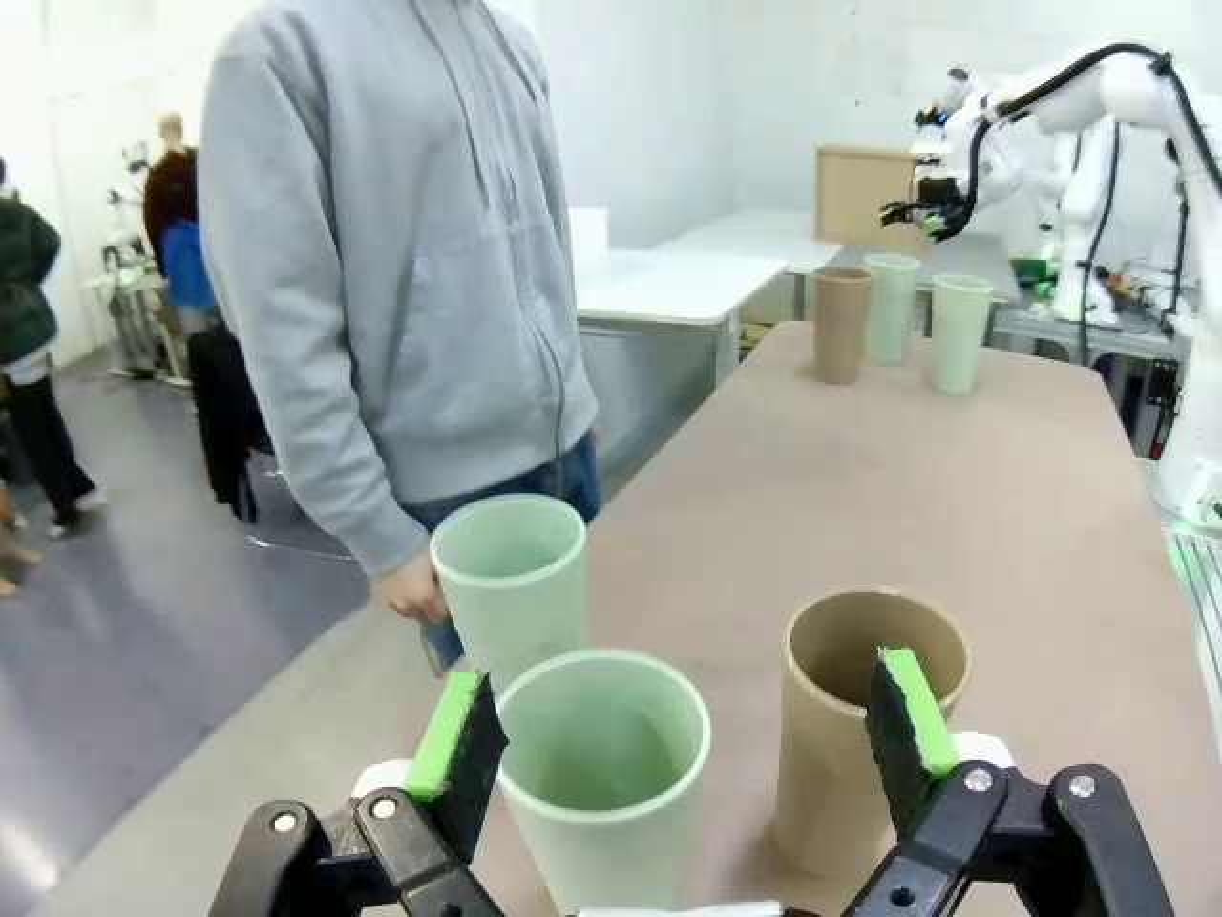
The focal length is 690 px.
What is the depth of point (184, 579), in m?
2.097
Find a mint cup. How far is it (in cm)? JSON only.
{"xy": [506, 553], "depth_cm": 42.1}
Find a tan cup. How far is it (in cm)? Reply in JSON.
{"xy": [833, 816], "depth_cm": 30.3}
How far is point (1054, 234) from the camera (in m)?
2.165
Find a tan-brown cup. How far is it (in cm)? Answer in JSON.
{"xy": [842, 287], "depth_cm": 88.8}
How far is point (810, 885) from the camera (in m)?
0.336
